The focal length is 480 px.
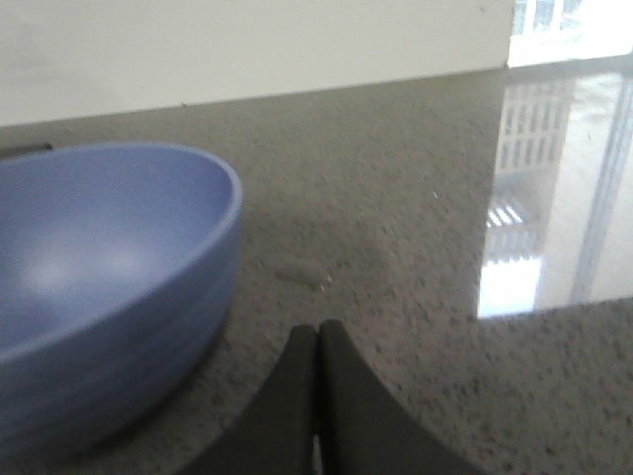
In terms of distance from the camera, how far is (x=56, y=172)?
244mm

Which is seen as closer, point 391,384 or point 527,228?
point 391,384

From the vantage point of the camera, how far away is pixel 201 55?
1.729 feet

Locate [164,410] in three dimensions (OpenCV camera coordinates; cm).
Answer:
(-5.7, 6.7, 17.9)

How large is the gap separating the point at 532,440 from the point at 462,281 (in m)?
0.08

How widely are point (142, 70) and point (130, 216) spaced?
0.33 metres

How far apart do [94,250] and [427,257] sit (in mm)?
172

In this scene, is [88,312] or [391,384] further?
[88,312]

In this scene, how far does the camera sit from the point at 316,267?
24.9cm

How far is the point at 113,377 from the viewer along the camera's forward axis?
125mm

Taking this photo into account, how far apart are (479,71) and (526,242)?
354 millimetres

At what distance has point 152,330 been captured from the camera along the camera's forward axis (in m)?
0.13

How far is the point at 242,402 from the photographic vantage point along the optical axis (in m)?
0.18

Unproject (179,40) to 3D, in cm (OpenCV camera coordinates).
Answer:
(-14.9, -19.8, 51.7)

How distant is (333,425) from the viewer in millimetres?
78

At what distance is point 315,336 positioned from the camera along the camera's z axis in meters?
0.10

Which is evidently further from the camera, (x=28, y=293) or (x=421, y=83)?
(x=421, y=83)

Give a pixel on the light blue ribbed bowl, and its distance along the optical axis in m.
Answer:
[99, 286], 0.236 m
